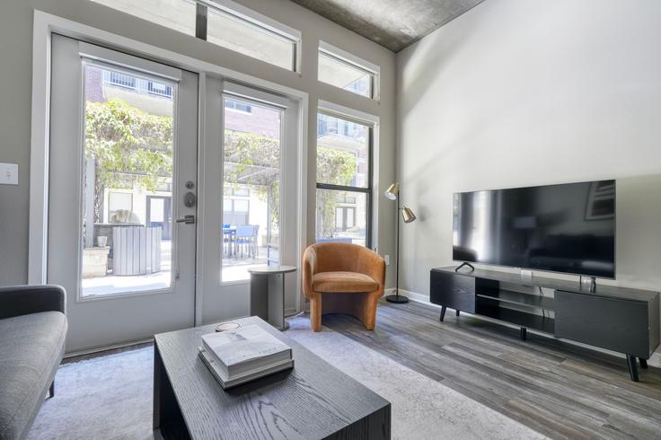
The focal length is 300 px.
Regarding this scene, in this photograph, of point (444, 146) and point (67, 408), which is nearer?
point (67, 408)

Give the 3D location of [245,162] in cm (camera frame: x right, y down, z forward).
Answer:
(-80, -55, 282)

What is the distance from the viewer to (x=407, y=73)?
3.80m

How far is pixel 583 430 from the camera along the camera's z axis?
1.39 metres

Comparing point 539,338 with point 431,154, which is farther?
point 431,154

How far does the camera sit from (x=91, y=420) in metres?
1.41

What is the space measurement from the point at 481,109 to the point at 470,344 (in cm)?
223

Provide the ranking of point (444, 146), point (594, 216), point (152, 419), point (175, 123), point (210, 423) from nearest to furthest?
point (210, 423)
point (152, 419)
point (594, 216)
point (175, 123)
point (444, 146)

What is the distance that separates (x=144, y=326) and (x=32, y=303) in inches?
36.3

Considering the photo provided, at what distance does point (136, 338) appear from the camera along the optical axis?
7.47 feet

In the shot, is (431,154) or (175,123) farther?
(431,154)

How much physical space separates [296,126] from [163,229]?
1606 mm

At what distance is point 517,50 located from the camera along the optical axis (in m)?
2.75

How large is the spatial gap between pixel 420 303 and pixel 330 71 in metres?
2.89

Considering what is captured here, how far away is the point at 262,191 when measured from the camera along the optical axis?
2.93 m

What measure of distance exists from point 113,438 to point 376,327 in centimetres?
195

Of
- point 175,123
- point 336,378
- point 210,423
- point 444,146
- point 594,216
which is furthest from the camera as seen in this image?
point 444,146

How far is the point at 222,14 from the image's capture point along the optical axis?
2.66m

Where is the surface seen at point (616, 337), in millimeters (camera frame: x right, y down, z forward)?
(1767, 724, 1849)

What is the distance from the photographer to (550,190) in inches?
91.2

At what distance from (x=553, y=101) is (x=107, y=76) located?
3.53 m

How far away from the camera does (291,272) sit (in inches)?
112

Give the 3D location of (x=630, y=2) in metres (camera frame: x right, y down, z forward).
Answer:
(2.15, -1.56, 2.14)
